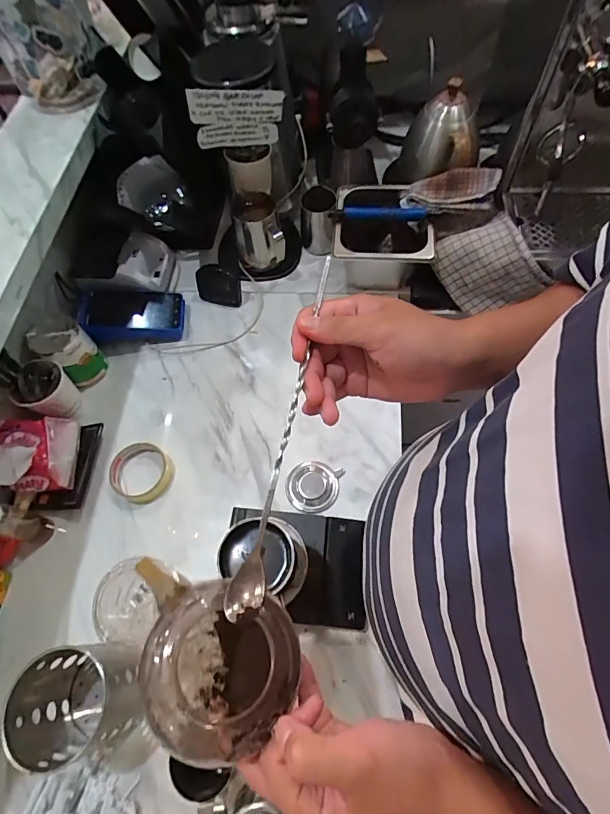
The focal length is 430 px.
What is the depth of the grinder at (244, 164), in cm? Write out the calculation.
Edges: (231, 35), (283, 277)
True size ≈ 39.9 cm
Size in the image = √((283 - 231)² + (277 - 35)²) = 248 px
Distance from the camera = focal length · true size / size in the image = 430 · 39.9 / 248 = 69.2 cm
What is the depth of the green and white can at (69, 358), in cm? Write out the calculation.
Edges: (34, 328), (100, 380)
True size ≈ 13.3 cm
Size in the image = √((100 - 34)² + (380 - 328)²) = 84 px
Distance from the camera = focal length · true size / size in the image = 430 · 13.3 / 84 = 68.1 cm
